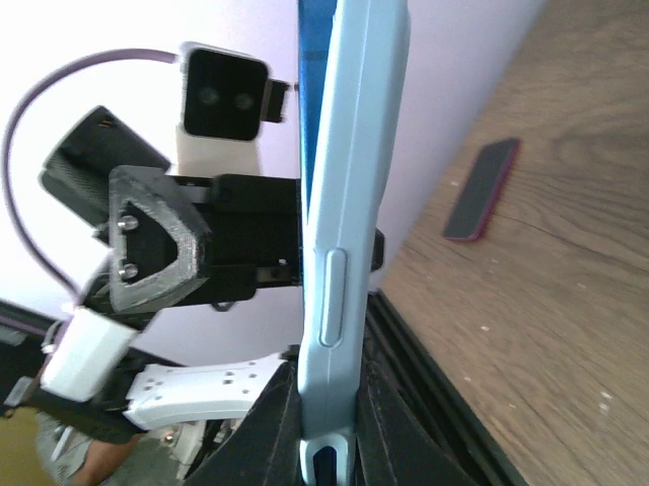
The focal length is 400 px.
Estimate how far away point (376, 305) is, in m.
0.656
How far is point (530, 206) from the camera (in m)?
0.429
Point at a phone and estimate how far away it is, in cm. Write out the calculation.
Position in the image: (470, 217)
Edge pixels: (459, 240), (505, 139)
Apparent span = √((505 − 459)² + (240 − 139)²) = 111 px
Actual span ≈ 14.7 cm
Distance from the camera = focal length × actual span ÷ apparent span = 400 × 14.7 ÷ 111 = 53.0 cm
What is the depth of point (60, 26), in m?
0.540
